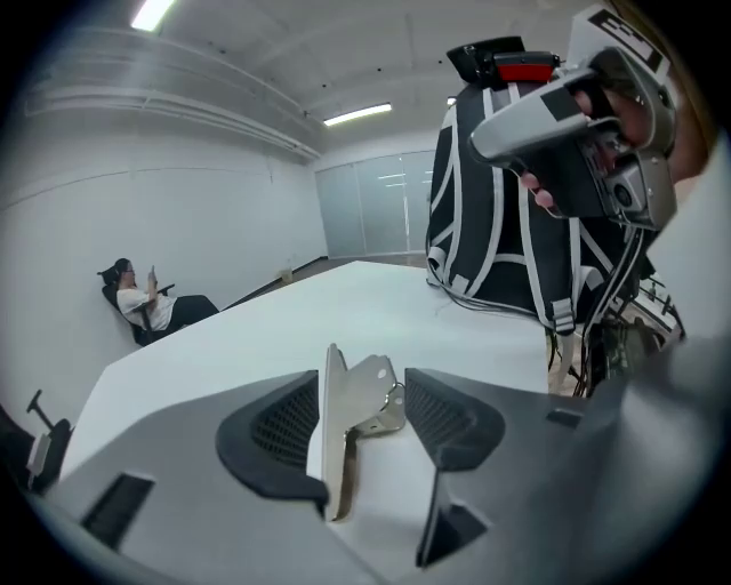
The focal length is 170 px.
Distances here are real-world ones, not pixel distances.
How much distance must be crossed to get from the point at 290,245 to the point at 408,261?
2.531 metres

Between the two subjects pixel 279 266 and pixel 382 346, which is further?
pixel 279 266

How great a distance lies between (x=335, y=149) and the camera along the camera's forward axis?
353.3cm

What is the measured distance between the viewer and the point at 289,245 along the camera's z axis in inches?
136.33

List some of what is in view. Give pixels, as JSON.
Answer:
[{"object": "clip", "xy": [350, 413]}]

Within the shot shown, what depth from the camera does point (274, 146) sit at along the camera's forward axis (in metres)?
2.755

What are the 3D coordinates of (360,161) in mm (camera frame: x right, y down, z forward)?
(-95, -3031, 3531)

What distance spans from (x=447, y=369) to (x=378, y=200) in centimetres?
423.7

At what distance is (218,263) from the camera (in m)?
2.009

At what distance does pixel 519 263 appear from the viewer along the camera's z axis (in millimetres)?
208

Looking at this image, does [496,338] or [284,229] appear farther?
[284,229]

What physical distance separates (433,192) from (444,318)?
23.0 cm

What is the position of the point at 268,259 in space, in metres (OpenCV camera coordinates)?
(-1.779, -0.554, 2.954)

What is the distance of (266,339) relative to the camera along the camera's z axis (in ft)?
0.905

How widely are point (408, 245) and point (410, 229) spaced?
1.266ft

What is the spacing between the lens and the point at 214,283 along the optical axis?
1.946 m

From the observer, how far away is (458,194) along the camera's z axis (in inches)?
8.41

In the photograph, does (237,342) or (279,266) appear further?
(279,266)
